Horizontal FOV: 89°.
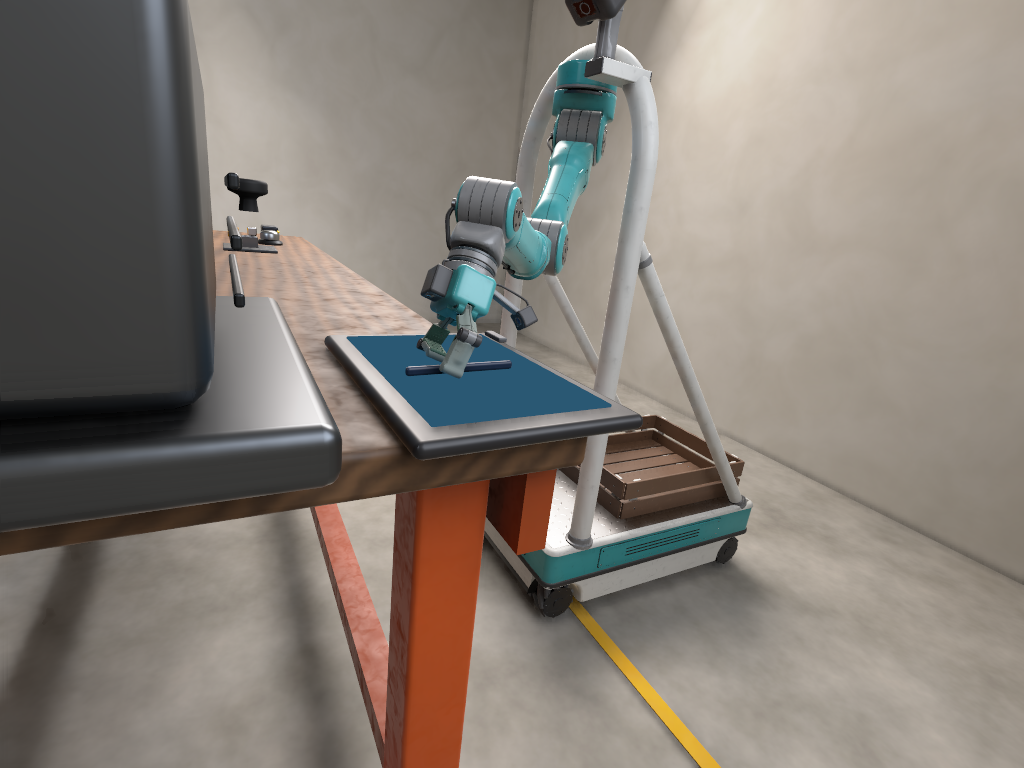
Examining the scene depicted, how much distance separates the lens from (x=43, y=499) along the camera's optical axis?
0.293 meters

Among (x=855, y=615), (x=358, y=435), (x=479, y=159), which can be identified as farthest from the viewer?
(x=479, y=159)

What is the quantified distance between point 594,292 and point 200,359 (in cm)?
374.7

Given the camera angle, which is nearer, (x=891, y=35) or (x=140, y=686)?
(x=140, y=686)

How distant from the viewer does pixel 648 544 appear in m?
1.517

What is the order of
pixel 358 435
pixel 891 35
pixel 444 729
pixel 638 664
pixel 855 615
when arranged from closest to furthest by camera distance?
1. pixel 358 435
2. pixel 444 729
3. pixel 638 664
4. pixel 855 615
5. pixel 891 35

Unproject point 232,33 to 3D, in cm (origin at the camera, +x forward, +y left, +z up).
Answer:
(360.1, 194.1, 243.4)

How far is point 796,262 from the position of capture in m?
2.537

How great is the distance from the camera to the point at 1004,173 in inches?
72.75

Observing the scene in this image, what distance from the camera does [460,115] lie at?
448.7 cm

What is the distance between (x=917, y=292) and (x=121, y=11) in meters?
2.604

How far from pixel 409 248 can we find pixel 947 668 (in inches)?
171.00

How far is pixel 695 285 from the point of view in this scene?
3089 millimetres

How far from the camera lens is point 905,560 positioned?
6.336 ft

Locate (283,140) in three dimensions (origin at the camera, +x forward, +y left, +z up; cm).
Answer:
(394.2, 173.7, 185.1)

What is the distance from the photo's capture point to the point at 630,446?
2017 millimetres

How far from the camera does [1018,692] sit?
4.533ft

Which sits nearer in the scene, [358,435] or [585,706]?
[358,435]

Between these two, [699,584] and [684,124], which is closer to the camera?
[699,584]

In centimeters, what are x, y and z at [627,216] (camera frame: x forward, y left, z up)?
(113.5, -25.3, 36.7)

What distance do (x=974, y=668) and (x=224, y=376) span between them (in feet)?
6.572

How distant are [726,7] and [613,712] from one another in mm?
3354

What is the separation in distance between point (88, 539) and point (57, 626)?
4.201 feet
